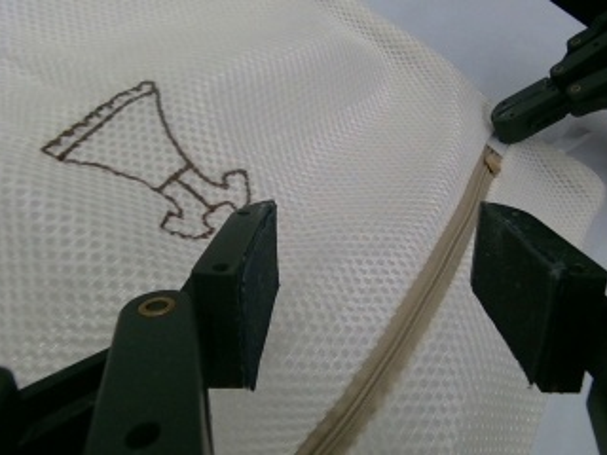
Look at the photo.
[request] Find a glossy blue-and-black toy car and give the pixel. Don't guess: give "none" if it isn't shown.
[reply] none
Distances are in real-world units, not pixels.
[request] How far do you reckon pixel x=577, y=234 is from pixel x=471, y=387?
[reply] Approximately 4.9 inches.
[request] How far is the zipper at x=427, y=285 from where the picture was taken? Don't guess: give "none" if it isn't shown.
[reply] Approximately 7.4 inches.
